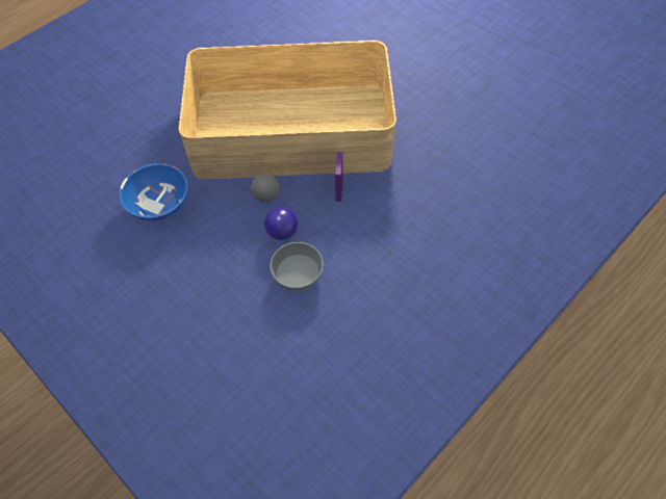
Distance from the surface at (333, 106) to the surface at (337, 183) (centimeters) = 17
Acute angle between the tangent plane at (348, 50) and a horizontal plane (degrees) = 90
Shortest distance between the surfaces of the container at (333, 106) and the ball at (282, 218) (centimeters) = 7
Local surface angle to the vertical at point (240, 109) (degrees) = 90
